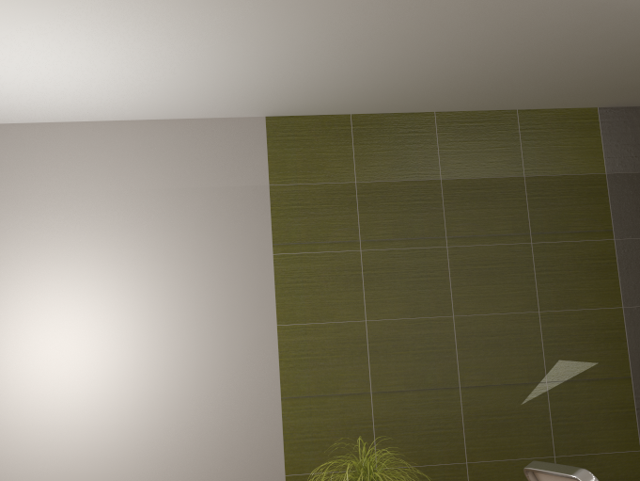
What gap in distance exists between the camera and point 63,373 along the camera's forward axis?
181 inches

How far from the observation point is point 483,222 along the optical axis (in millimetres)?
5045

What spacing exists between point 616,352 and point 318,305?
1799 mm

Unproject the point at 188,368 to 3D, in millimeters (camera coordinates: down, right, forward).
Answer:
(722, -744, 4684)

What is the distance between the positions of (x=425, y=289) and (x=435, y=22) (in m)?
1.67

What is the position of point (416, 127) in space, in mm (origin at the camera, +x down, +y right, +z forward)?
(-687, 589, 5108)

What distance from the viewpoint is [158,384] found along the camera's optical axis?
465 cm

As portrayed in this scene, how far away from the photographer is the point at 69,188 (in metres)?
4.79

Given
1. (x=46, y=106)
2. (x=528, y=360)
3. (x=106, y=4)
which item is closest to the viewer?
(x=106, y=4)

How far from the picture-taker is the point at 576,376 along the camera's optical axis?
4937mm

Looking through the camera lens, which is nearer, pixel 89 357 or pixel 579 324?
pixel 89 357

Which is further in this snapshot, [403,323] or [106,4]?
[403,323]

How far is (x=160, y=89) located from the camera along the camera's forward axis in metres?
4.46

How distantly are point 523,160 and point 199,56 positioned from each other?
2171 mm

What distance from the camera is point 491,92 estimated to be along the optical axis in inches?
192

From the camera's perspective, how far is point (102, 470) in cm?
453

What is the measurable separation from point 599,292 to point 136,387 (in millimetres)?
2780

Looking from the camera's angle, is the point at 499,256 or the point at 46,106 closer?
the point at 46,106

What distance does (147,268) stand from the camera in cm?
476

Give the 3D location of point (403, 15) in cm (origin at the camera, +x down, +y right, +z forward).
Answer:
(-101, 38, 378)

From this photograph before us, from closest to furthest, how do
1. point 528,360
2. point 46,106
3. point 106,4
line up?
1. point 106,4
2. point 46,106
3. point 528,360

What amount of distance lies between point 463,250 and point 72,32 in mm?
2548

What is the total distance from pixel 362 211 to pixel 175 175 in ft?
3.69
